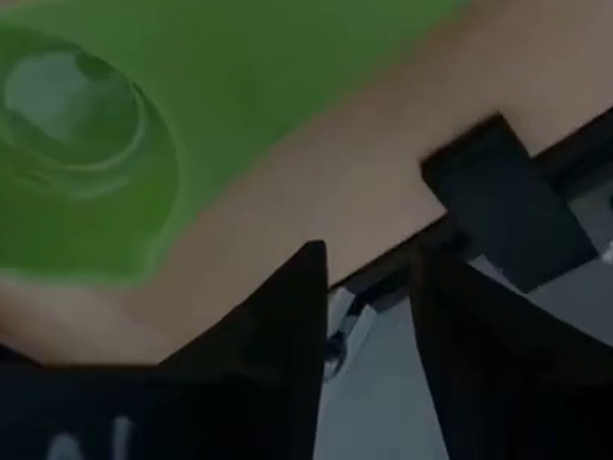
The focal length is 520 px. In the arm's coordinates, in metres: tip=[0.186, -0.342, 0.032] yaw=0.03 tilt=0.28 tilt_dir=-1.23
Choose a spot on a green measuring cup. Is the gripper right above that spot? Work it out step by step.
Green measuring cup: at (101, 125)
Where the gripper would land: (350, 157)
Error right in the picture ≈ -0.064 m
Error up in the picture ≈ 0.015 m
Picture right, in the arm's axes = (cos(yaw), sin(yaw)) = (cos(0.03), sin(0.03)) = (1.000, 0.030)
Picture up, in the arm's axes = (-sin(yaw), cos(yaw)) = (-0.030, 1.000)
Move = error right · picture right + error up · picture up = -0.064 · (1.000, 0.030) + 0.015 · (-0.030, 1.000) = (-0.064, 0.013) m
New position = tip + move = (0.186, -0.342) + (-0.064, 0.013) = (0.122, -0.329) m
Distance to move = √((-0.064)² + 0.013²) = 0.065 m
Lined up (within 0.02 m)? 0.065 ≥ 0.02, so no
